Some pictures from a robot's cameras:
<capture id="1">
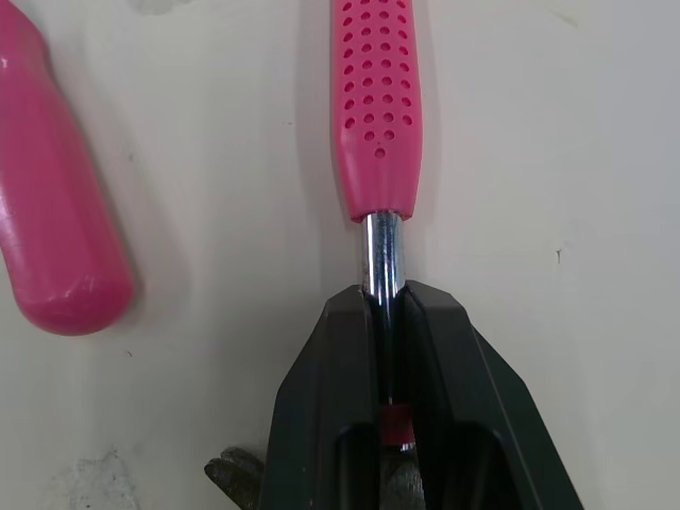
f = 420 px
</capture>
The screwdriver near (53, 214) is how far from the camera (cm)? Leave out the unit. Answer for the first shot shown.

8.7

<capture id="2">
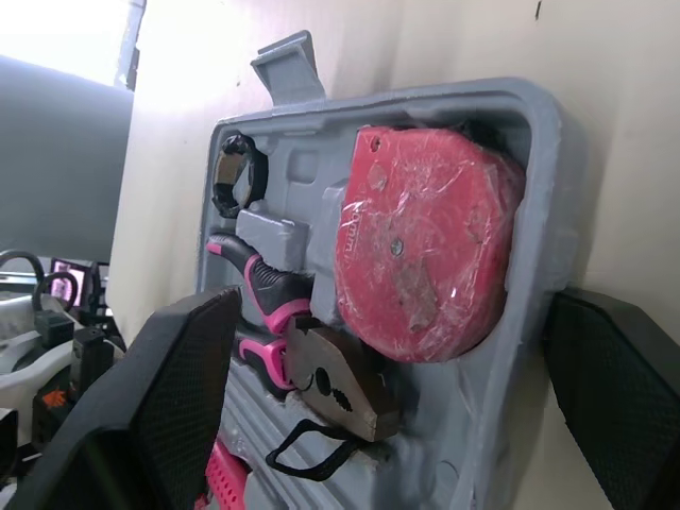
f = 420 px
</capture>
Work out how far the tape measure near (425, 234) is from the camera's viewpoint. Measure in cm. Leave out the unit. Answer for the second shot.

9.4

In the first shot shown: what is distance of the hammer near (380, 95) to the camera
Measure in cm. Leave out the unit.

9.6

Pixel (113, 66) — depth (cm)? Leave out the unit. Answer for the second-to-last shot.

11.4

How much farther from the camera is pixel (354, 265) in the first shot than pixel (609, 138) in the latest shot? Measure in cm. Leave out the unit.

2.0

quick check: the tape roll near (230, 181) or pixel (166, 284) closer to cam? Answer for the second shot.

tape roll near (230, 181)

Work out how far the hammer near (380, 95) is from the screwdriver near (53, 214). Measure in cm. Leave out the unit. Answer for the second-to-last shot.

7.7

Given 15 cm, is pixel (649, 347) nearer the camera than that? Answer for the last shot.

yes

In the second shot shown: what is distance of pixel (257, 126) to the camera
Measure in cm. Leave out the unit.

18.6

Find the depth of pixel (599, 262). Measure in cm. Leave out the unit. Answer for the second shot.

8.5

